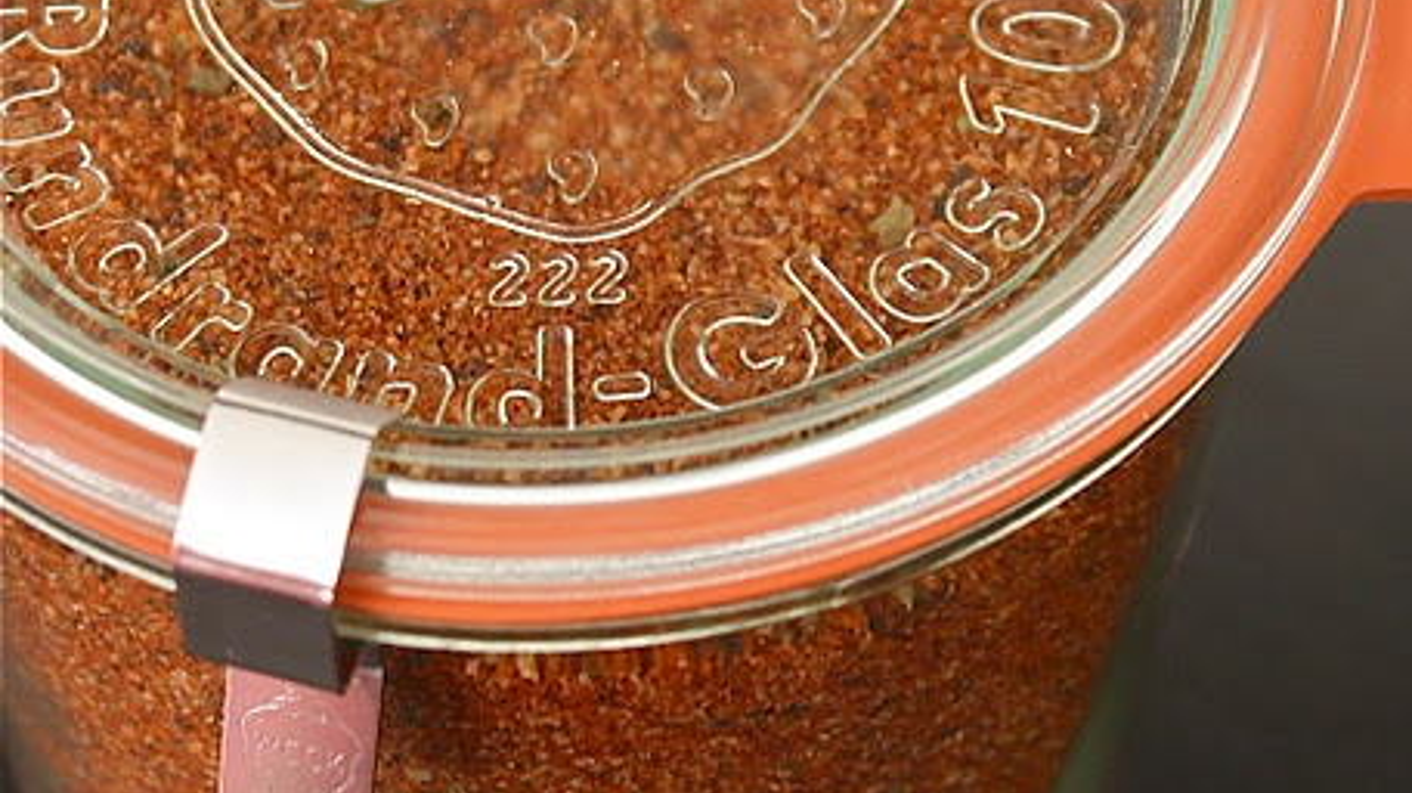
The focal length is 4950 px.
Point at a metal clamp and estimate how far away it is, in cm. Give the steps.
Position in the image: (270, 528)
Opposite edges: (255, 670), (289, 388)
Size in pixels = √((289 - 255)² + (670 - 388)²) = 284 px
Real size ≈ 1.9 cm
Depth = focal length · real size / size in pixels = 4950 · 1.9 / 284 = 33.1 cm
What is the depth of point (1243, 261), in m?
0.35
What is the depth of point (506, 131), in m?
0.37
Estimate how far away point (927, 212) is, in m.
0.36
